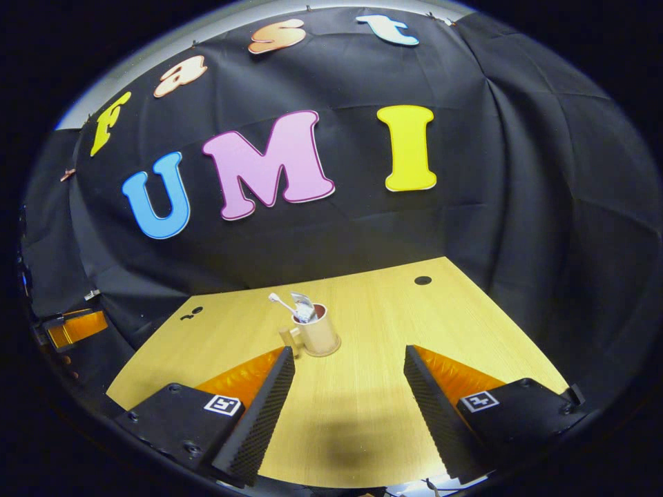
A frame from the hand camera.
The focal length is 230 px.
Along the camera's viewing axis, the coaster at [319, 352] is 44.4 cm out.
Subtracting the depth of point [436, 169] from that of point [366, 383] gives -26.7 cm.
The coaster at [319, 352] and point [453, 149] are 75.1 cm apart.
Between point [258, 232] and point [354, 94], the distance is 57.5 cm.
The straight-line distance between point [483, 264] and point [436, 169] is 43.3 cm.
